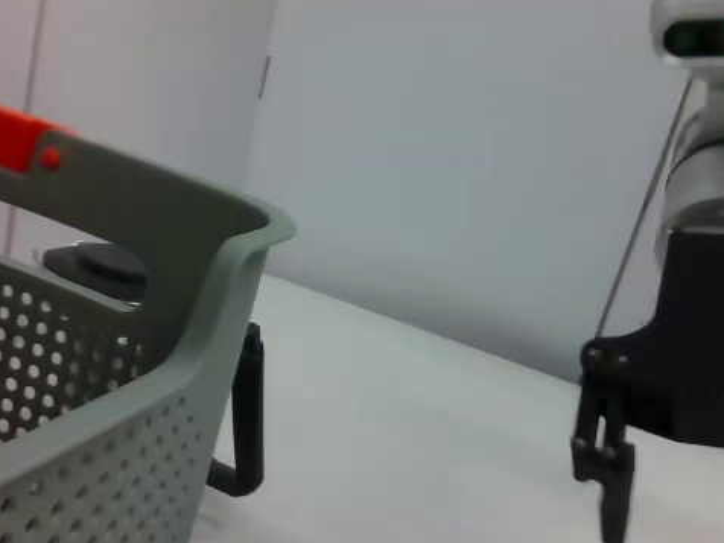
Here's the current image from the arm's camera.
For the log: distance between the spot at 505,303 and the spot at 668,151? Answer in mm. Roughly is fine. Number only. Answer: 200
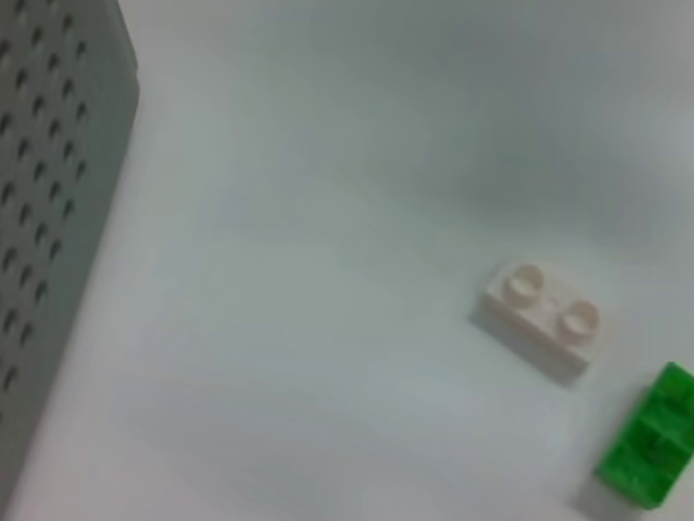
For the log: distance between the spot at 81,16 and the spot at 465,166? Answer in mm. Roughly is fine. Number only. Answer: 111
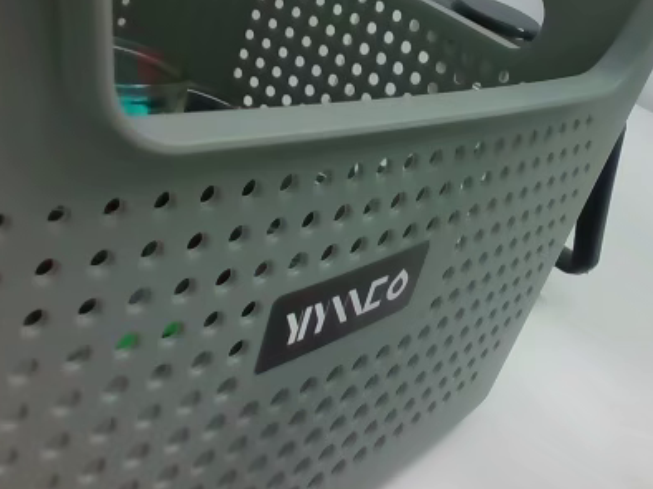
For the log: distance between the spot at 619,338 and the spot at 184,237? Answer in mm. Roughly is fine. Number only. Answer: 357
